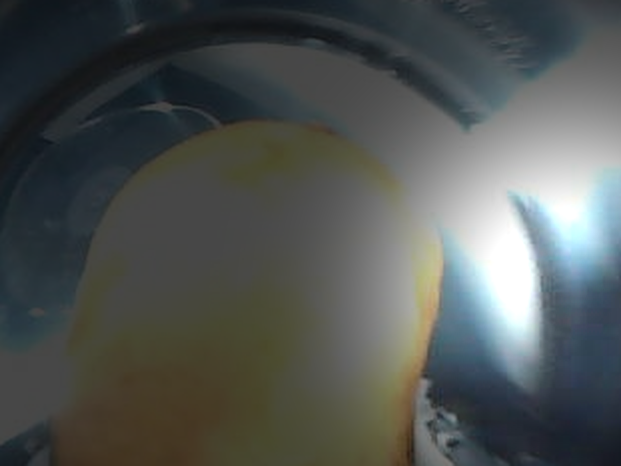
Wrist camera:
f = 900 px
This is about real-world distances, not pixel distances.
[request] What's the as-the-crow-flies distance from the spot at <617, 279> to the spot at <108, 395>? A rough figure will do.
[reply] ~11 cm
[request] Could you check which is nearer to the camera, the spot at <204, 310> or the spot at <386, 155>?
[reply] the spot at <204, 310>
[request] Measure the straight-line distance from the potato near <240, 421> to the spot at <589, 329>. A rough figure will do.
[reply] ~10 cm
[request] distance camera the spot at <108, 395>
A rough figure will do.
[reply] ~11 cm
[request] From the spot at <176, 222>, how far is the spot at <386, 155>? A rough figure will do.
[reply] ~10 cm
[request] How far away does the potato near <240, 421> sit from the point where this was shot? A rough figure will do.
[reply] ~11 cm
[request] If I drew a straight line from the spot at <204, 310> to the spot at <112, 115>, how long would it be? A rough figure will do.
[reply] ~10 cm
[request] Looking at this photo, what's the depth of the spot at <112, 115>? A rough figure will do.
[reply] ~20 cm
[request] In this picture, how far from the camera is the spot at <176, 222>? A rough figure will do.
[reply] ~12 cm
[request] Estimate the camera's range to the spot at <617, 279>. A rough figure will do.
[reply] ~19 cm
